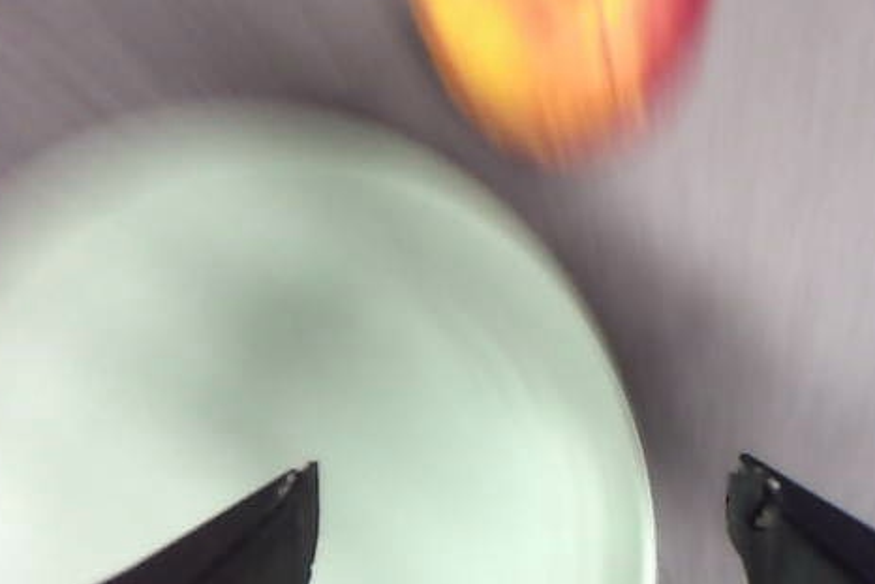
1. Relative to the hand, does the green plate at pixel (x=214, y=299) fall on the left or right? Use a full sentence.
Relative to my fingers, the green plate is on my left.
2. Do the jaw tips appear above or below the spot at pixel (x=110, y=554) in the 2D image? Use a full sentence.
In the 2D image, the jaw tips are above the spot at pixel (x=110, y=554).
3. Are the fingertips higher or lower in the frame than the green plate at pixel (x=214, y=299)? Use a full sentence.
The fingertips are lower in the frame.
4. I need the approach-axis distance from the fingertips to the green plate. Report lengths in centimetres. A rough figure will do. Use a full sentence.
To be level with the green plate, the gripper must still advance 12cm.
